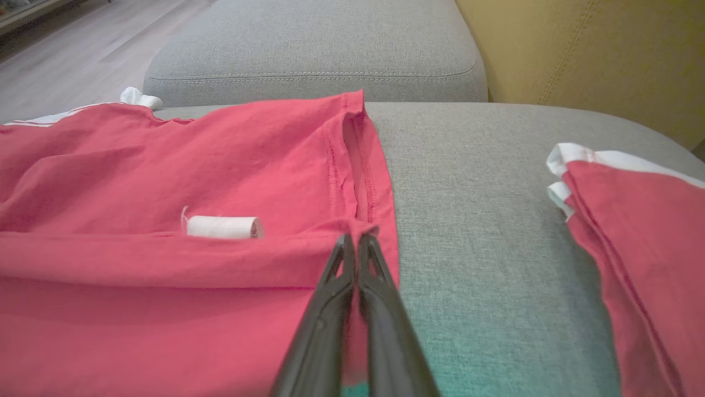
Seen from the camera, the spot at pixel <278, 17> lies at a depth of 43 centimetres.
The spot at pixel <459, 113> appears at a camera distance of 25 centimetres.
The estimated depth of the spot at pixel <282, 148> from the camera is 19 centimetres.
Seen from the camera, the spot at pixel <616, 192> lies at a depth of 12 centimetres.
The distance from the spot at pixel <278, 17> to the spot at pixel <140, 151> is 37 centimetres.
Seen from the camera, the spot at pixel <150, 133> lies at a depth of 20 centimetres.
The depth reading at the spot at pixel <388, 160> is 19 centimetres.
